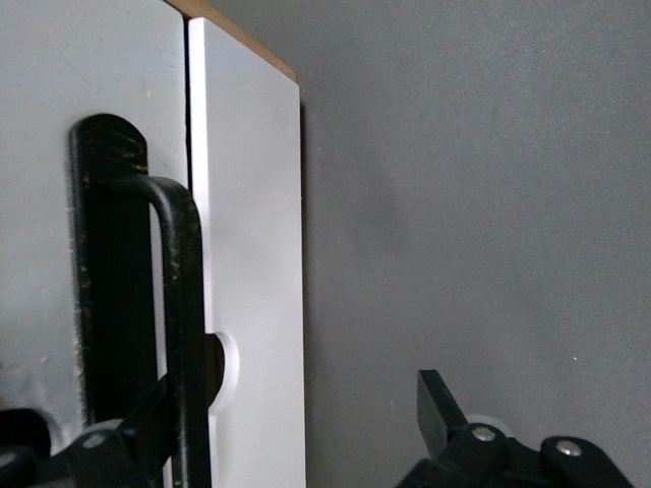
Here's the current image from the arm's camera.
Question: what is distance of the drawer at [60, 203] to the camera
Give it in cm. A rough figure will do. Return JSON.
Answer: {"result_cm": 12}

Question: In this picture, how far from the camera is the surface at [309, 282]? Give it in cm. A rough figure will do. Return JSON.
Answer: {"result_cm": 28}

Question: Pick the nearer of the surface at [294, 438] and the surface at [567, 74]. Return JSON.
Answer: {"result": "surface at [567, 74]"}

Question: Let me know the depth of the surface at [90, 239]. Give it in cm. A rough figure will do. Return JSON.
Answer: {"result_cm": 13}

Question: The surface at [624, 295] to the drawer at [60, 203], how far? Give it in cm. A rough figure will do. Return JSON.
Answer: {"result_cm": 27}

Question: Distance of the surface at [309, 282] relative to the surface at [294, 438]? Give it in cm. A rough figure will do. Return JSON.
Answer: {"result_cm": 11}

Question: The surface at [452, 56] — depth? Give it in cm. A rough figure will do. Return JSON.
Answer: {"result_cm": 24}

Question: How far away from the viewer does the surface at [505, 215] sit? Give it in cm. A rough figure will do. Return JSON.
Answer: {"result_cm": 24}

